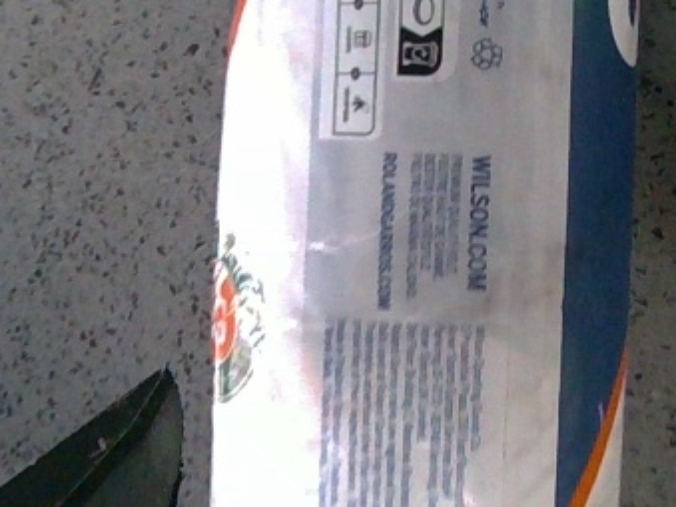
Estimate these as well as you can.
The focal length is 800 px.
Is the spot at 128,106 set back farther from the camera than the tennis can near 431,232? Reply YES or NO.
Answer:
YES.
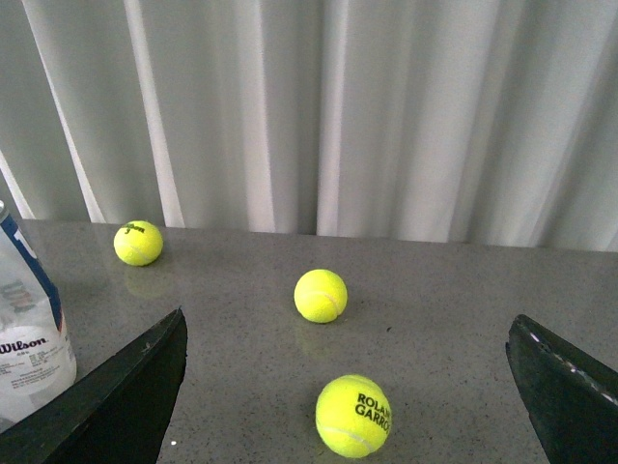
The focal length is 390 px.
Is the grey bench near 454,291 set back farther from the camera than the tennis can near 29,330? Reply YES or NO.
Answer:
YES.
